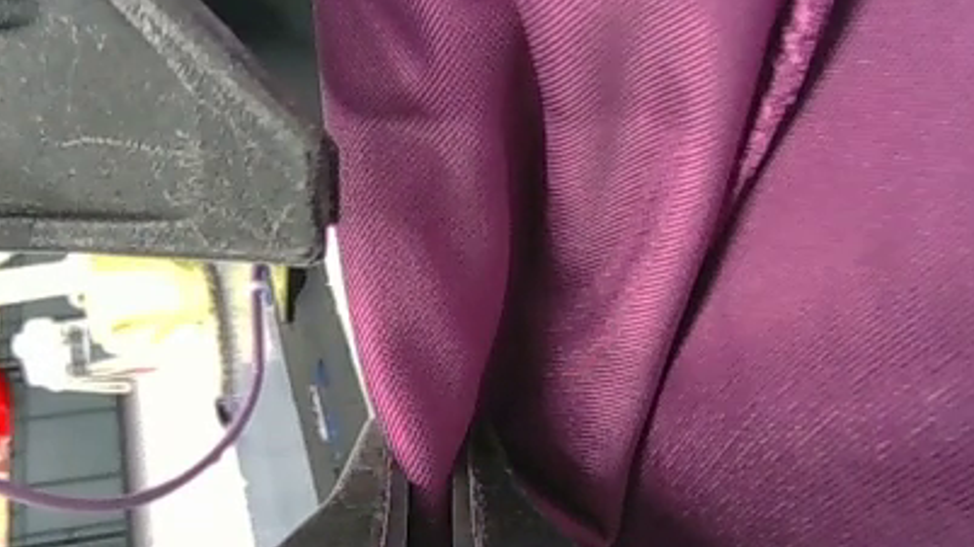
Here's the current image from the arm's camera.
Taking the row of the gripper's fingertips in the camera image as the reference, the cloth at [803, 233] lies above it.
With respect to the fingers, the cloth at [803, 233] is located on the right.
